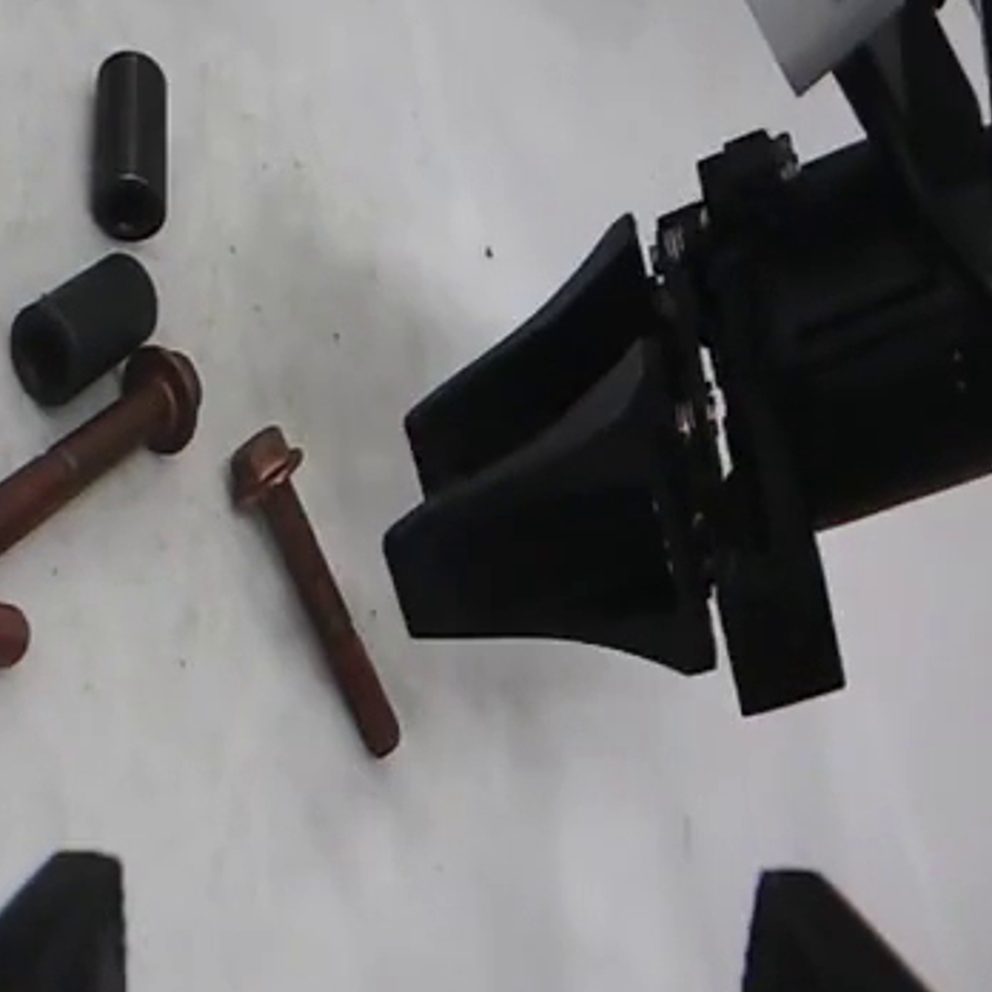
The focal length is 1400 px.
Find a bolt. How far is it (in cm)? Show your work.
Position in the image: (266, 466)
Edges: (254, 439), (362, 739)
Size in the image = √((362 - 254)² + (739 - 439)²) = 319 px
Real size ≈ 6.5 cm
Depth = focal length × real size / size in the image = 1400 × 6.5 / 319 = 28.5 cm
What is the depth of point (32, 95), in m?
0.281
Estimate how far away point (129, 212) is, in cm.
27.5
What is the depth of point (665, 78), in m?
0.619
